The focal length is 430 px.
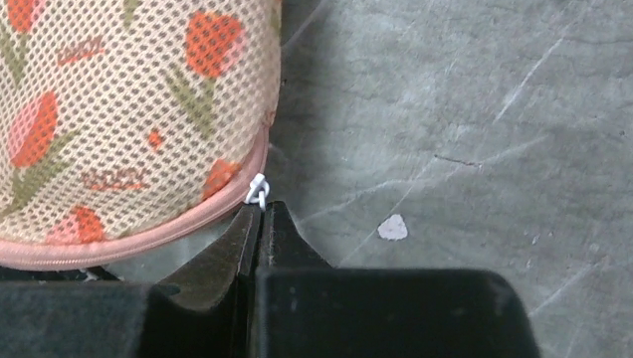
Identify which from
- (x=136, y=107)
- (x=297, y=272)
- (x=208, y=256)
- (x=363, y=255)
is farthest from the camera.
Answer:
(x=363, y=255)

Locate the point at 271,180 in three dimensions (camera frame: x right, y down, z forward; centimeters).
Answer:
(-1.8, 0.0, 17.0)

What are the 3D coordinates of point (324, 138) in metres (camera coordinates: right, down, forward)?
(0.003, -0.015, 0.163)

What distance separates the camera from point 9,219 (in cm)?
13.9

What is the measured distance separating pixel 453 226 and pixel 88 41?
0.442 ft

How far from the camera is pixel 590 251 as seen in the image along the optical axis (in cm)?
13.5

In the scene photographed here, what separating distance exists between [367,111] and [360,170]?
0.022 meters

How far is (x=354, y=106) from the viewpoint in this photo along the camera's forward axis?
160 mm

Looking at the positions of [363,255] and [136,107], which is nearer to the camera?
[136,107]

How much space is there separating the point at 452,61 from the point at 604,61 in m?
0.044

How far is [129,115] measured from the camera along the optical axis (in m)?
0.130

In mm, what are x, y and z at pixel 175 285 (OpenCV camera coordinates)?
(-25, 19, 75)

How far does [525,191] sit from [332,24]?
0.089m

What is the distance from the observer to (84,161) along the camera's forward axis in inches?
5.21

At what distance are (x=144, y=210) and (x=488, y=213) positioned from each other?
0.364ft

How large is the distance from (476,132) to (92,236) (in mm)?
130

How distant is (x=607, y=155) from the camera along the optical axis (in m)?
0.134

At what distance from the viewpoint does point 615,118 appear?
134 millimetres

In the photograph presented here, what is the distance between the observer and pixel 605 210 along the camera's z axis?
134 mm

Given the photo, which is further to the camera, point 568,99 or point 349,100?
point 349,100

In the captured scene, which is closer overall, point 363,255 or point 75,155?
point 75,155

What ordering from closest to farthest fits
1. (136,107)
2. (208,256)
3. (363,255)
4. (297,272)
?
(297,272) < (208,256) < (136,107) < (363,255)

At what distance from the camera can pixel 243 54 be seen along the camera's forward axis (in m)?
0.134
